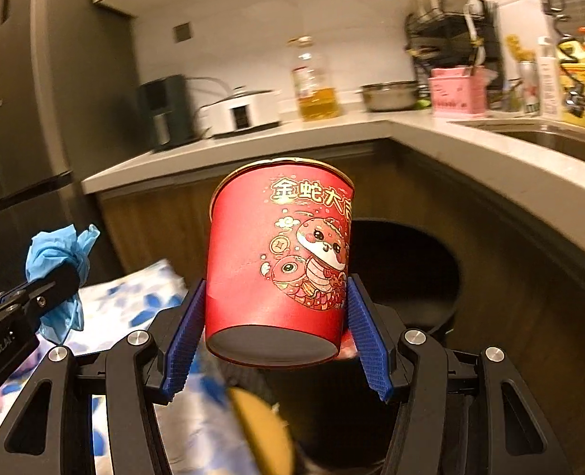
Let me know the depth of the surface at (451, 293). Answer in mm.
Somewhere near 249 mm.
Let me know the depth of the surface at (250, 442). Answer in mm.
Somewhere near 312 mm.
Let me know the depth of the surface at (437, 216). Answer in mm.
Somewhere near 538 mm.
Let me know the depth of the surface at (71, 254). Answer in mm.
Somewhere near 131 mm.
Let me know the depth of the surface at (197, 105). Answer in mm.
Somewhere near 1172 mm.
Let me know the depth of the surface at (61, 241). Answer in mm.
Somewhere near 128 mm.
